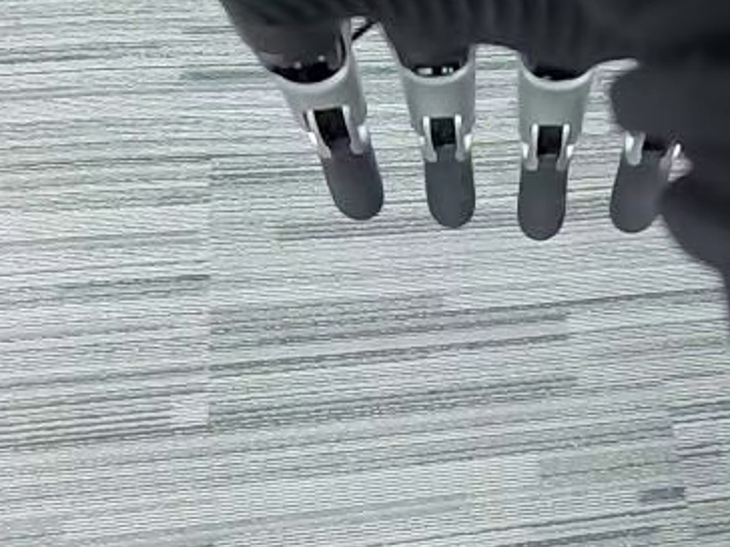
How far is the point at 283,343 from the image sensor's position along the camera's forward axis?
1.917 feet

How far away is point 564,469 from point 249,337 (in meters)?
0.306

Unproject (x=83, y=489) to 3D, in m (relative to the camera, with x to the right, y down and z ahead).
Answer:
(-0.228, 0.180, 0.545)

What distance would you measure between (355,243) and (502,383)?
19.6 cm

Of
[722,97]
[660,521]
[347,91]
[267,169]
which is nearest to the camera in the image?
[722,97]

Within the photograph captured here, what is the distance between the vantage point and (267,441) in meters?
0.549

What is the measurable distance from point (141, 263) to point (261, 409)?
7.06 inches

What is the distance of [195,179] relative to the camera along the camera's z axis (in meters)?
0.659

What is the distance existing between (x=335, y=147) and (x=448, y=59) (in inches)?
2.24

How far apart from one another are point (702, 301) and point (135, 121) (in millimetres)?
582

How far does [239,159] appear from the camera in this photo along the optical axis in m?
0.666

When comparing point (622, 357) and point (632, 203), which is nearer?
point (632, 203)

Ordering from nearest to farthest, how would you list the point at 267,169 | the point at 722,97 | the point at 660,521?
the point at 722,97
the point at 660,521
the point at 267,169

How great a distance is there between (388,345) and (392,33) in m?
0.493

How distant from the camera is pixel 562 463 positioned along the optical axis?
0.515m

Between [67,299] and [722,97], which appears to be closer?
[722,97]

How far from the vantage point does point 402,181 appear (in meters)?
0.648

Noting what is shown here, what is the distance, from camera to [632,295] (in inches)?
22.77

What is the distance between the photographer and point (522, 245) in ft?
2.001

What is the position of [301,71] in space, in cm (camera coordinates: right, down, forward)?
(-1.1, -3.6, 12.5)

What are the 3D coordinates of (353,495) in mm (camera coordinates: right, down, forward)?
(-11, 189, 523)

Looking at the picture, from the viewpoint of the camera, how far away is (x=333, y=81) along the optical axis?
0.430 feet
